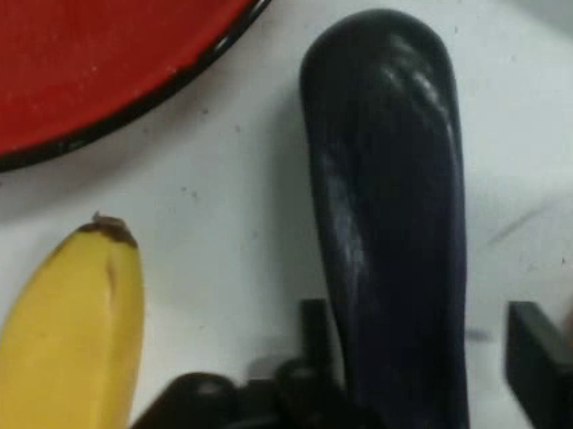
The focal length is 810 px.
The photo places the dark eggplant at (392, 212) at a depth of 0.191 m.
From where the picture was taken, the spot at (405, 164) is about 0.190 m away.
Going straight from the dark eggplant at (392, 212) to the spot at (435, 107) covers 0.027 m.
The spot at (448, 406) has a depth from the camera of 0.189 m.
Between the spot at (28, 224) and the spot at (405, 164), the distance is 0.114 m.
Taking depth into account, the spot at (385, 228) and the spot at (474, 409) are 0.064 m apart.
